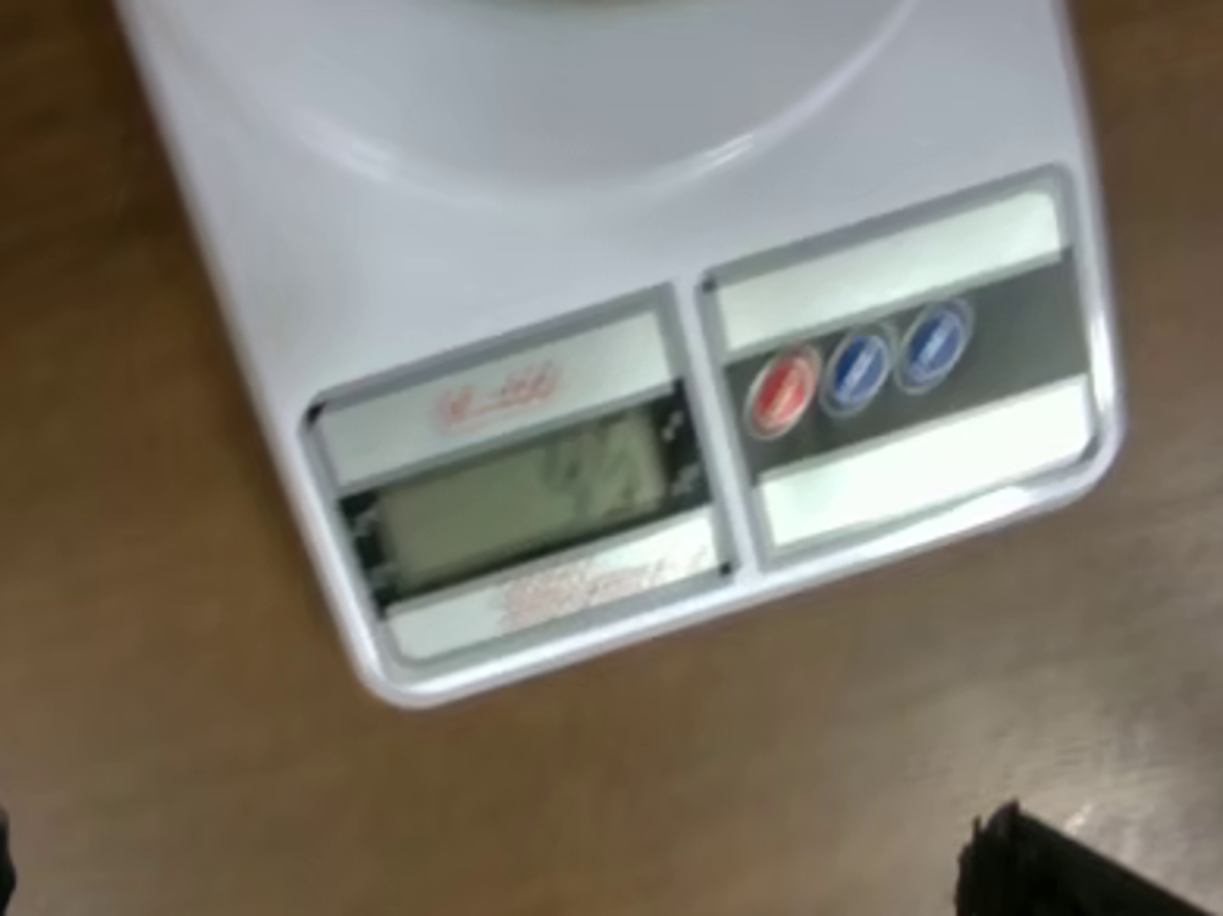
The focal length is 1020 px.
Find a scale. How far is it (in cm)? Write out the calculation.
Location: (650, 230)
Edge pixels: (229, 333), (1075, 65)
Span in pixels = sqrt((1075 - 229)^2 + (333 - 65)^2) = 887 px
Physical span: about 15.6 cm
Distance = focal length * physical span / span in pixels = 1020 * 15.6 / 887 = 17.9 cm
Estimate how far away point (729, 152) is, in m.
0.168
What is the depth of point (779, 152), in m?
0.175
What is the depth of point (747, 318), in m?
0.182
